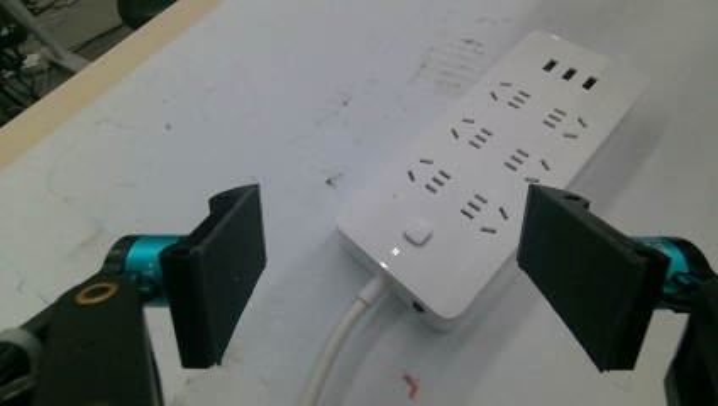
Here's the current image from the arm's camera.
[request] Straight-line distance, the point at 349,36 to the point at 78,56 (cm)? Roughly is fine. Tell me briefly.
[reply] About 168 cm apart.
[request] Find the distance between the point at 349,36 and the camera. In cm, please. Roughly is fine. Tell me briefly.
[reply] The camera is 35 cm from the point at 349,36.
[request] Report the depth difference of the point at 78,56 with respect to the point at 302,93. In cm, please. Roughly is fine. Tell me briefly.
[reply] 119 cm more distance.
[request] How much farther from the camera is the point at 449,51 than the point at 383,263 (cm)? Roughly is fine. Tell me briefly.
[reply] Estimated 13 cm.
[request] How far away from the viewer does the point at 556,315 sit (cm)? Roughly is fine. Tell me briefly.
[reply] The camera is 20 cm from the point at 556,315.
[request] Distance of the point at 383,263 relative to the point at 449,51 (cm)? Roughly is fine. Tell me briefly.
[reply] Straight line: 22 cm.
